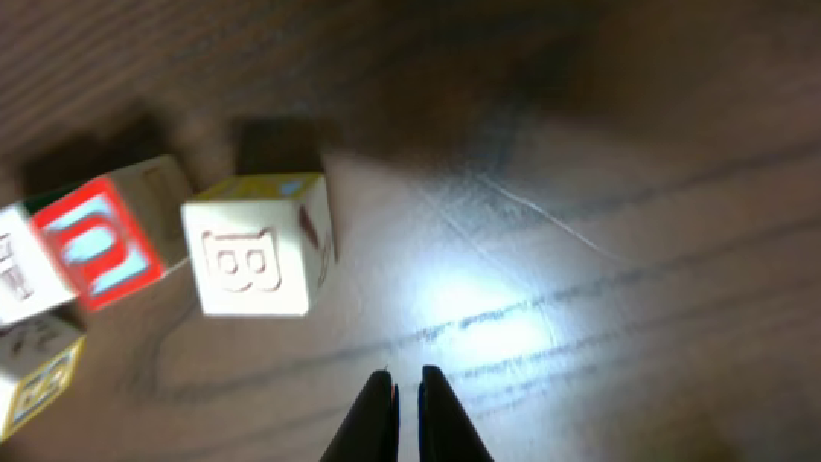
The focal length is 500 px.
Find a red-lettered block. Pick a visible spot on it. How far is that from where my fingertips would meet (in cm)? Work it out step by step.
Where the fingertips would meet: at (398, 412), depth ≈ 9.5 cm
Red-lettered block: at (110, 227), depth ≈ 12.6 cm
Forward = object depth − fingertip depth = 12.6 − 9.5 = 3.1 cm
Right of the fingertips ≈ -7.4 cm
Down from the fingertips ≈ -3.6 cm
Distance = √(forward² + right² + down²) = √(3.1² + (-7.4)² + (-3.6)²) = 8.8 cm
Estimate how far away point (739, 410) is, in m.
0.15
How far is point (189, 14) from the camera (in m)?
0.14
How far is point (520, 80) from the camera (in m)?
0.13
